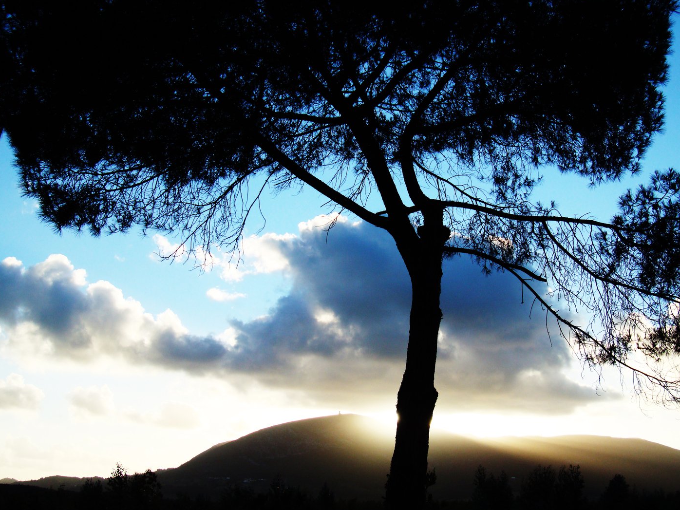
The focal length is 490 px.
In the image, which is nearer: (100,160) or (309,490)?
(100,160)

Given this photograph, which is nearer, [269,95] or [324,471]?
[269,95]

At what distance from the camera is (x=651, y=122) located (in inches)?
225

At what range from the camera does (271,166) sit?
637cm

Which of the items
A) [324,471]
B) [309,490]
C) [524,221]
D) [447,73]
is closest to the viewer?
[447,73]

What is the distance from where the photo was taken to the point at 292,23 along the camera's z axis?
4855mm

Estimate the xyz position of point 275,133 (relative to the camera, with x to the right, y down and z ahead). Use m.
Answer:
(-0.81, -1.55, 6.27)

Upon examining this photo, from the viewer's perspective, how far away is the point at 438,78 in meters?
5.59

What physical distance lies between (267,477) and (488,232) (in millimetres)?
76257

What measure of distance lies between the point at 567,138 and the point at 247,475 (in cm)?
7898

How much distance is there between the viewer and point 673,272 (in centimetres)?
539

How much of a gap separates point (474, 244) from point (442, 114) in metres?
1.85

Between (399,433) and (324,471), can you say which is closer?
(399,433)

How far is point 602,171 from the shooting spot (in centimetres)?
611

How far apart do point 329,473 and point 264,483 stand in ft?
34.6

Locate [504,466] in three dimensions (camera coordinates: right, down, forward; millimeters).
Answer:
(24939, 32022, 74137)

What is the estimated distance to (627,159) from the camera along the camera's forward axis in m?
6.00

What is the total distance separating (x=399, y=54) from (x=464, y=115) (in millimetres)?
1038

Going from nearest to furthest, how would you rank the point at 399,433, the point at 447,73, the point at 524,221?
the point at 399,433, the point at 447,73, the point at 524,221

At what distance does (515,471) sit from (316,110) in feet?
260

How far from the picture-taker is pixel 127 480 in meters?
12.6

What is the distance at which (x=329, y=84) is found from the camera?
504 cm

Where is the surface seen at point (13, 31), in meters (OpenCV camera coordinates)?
(-3.17, -2.17, 4.84)
